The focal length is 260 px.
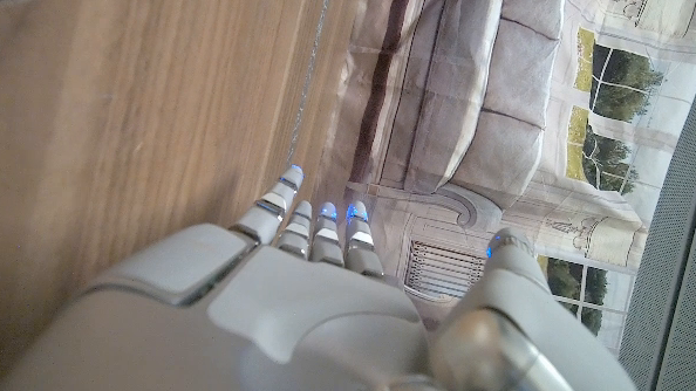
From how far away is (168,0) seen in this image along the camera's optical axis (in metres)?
0.112

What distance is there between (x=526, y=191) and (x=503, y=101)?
0.186 metres

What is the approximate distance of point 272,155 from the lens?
0.279 meters

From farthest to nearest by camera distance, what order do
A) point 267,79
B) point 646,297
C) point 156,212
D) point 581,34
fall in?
point 646,297 → point 581,34 → point 267,79 → point 156,212

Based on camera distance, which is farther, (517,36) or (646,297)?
(646,297)

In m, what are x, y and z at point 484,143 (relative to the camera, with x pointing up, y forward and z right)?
(0.099, 0.534, 0.283)

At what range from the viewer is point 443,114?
540mm

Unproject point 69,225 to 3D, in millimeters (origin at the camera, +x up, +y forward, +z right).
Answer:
(-10, 94, -96)

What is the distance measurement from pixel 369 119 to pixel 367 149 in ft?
0.199

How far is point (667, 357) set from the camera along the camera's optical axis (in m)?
1.009

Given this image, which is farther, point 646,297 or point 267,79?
point 646,297

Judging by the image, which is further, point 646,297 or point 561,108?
point 646,297

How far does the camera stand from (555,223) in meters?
0.610

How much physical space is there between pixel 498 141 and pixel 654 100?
1.427 feet

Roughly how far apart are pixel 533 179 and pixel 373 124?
358mm

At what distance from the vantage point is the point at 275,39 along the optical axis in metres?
0.221

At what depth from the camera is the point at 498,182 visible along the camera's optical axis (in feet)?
1.807

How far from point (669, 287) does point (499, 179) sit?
1.173 metres

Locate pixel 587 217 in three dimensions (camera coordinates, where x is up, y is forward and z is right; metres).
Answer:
(-0.048, 0.594, 0.563)

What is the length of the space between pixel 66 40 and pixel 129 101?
0.026 metres

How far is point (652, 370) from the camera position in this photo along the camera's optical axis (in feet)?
3.462

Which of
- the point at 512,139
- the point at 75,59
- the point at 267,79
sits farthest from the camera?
the point at 512,139

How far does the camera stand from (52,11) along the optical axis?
7.7cm
